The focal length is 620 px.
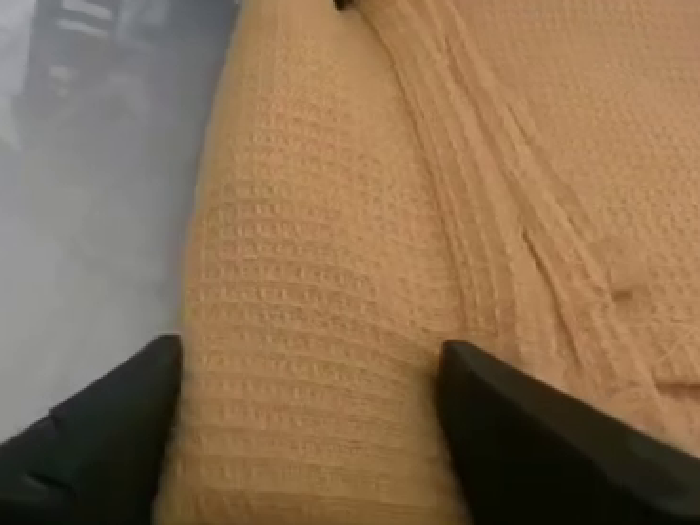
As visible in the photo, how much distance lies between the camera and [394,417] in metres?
0.103

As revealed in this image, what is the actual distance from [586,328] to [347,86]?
0.255 ft

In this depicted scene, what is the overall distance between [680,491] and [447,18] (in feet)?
0.500

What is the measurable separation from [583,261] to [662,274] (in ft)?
0.074

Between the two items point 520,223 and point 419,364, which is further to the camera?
point 520,223

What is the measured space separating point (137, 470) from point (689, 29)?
8.10 inches

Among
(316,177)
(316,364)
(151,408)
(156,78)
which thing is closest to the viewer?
(151,408)

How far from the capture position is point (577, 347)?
0.125 meters

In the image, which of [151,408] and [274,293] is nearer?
[151,408]

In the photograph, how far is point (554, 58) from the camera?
7.33 inches

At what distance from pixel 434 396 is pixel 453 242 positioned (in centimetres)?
3.9

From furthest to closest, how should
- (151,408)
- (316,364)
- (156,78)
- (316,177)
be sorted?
(156,78) → (316,177) → (316,364) → (151,408)

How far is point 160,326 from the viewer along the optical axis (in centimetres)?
11.8

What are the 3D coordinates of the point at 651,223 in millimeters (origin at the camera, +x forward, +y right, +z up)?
(157, 70, 9)

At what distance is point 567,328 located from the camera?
0.417 ft

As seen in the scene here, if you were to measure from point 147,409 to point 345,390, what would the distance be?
0.036 meters

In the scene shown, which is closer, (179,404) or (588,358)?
(179,404)

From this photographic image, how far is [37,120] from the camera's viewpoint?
141 mm

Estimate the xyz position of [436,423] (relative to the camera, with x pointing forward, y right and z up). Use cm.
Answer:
(10.7, 1.4, -2.7)

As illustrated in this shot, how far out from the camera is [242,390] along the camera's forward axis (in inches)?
3.78

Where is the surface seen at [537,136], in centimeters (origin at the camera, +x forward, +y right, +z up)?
(16.7, 4.7, 3.3)

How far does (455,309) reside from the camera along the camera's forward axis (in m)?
0.125

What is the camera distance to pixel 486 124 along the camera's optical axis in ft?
0.535
